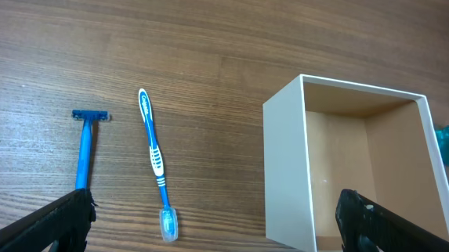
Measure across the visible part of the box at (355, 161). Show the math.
Physical size ≈ 20.8 cm
Opposite edges: (265, 164), (440, 159)
Size in the image = √((440 - 265)² + (164 - 159)²) = 175 px
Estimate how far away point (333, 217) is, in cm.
35.3
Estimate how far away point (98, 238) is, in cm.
27.8
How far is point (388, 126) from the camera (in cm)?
37.2
